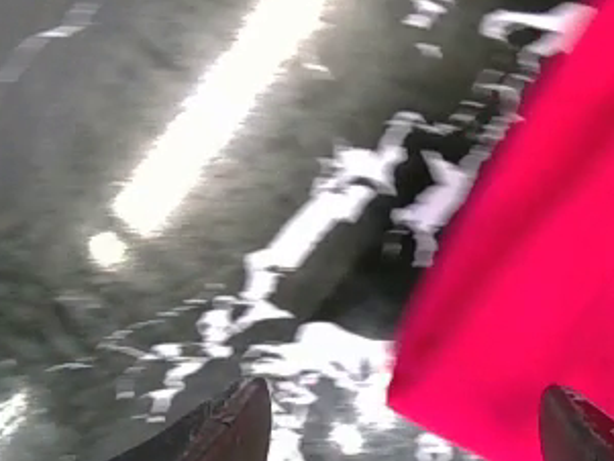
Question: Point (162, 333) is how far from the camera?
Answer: 176 millimetres

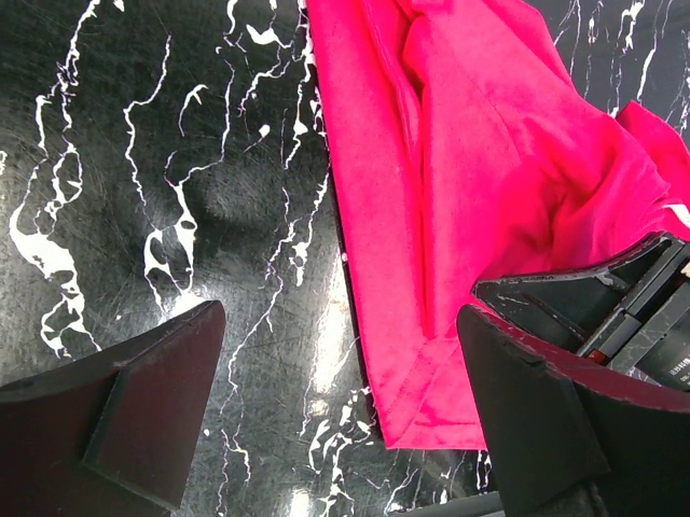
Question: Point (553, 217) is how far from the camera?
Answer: 325 millimetres

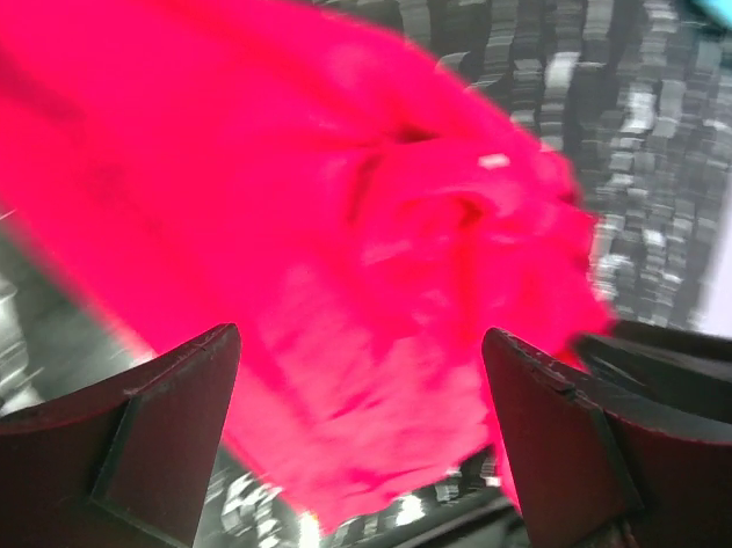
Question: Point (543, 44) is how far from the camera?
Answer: 316 millimetres

